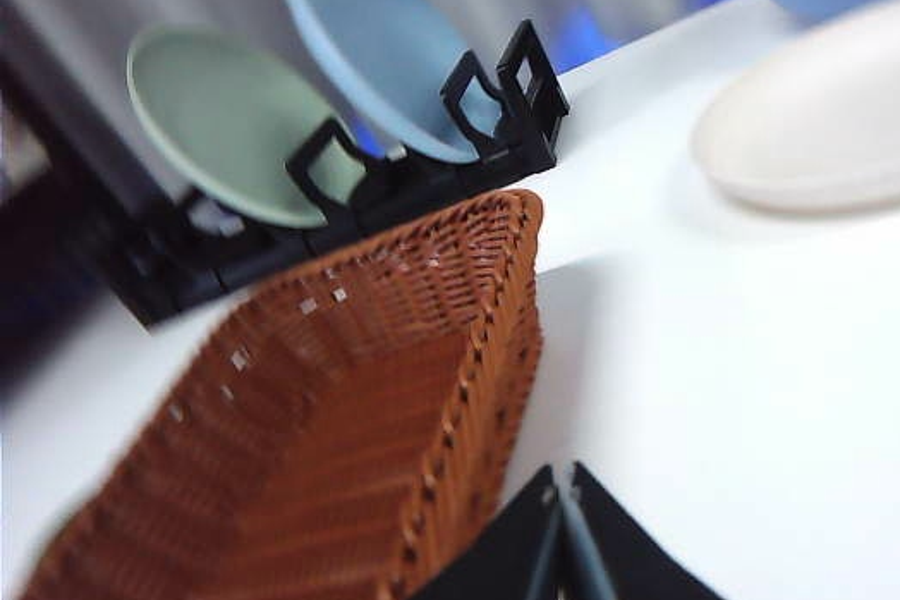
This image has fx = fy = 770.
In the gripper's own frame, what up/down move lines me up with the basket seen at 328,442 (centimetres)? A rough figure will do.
12 centimetres down
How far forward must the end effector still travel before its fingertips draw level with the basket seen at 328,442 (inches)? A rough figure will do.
About 9 inches
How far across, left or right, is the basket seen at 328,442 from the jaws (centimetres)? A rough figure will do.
12 centimetres left
